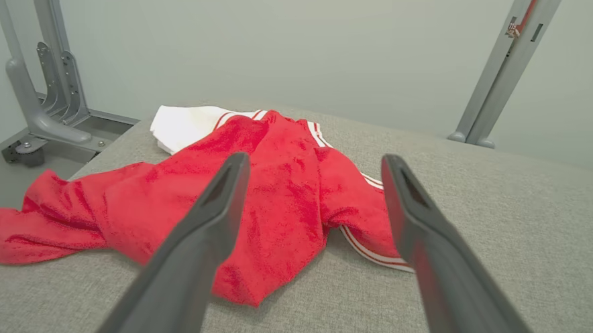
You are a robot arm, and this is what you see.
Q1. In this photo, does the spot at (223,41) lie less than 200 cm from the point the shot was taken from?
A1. Yes

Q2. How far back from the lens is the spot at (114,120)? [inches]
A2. 36.7 in

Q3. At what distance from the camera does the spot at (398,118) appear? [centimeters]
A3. 74.9 cm

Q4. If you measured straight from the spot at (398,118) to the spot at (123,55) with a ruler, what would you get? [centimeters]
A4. 69.1 cm

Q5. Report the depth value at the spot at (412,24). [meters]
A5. 0.626 m

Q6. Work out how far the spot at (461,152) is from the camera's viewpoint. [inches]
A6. 16.4 in

